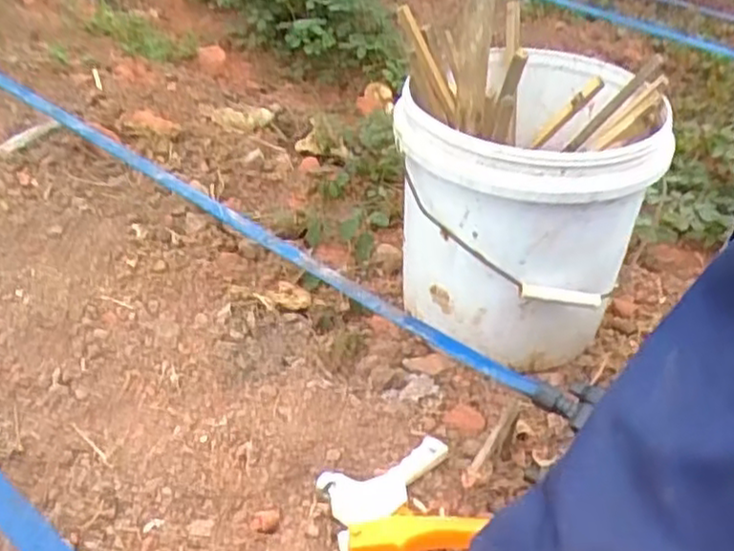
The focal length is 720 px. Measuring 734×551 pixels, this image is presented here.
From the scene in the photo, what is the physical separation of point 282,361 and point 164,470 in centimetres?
16.2

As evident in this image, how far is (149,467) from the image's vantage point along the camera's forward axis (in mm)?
629

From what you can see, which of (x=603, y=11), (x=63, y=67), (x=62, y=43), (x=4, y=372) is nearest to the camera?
(x=4, y=372)

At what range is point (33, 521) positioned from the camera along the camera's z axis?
0.504 metres

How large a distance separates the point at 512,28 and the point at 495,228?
264 mm

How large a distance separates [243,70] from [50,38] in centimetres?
39.5

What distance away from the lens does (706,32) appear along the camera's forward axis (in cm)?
183.3

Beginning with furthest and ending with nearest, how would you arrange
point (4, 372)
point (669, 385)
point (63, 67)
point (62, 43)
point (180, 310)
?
point (62, 43) > point (63, 67) > point (180, 310) > point (4, 372) > point (669, 385)

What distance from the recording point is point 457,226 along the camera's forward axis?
2.189 feet

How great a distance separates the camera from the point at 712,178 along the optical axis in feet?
3.962

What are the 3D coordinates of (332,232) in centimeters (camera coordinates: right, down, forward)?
(-4.5, -5.4, 92.2)

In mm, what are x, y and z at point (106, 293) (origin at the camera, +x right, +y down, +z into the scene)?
(-288, 20, 797)

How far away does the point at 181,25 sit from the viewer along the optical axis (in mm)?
1880

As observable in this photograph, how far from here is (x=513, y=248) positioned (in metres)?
0.656

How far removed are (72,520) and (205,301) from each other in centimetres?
27.7

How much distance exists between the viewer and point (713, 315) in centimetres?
30.2

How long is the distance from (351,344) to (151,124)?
513 millimetres

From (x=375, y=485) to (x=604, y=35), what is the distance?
1.606 m

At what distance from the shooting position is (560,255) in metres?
0.663

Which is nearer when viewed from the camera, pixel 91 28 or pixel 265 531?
pixel 265 531

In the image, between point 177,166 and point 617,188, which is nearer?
point 617,188

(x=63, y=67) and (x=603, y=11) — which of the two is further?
(x=603, y=11)

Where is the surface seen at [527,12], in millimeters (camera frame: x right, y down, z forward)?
(412, -675, 1851)
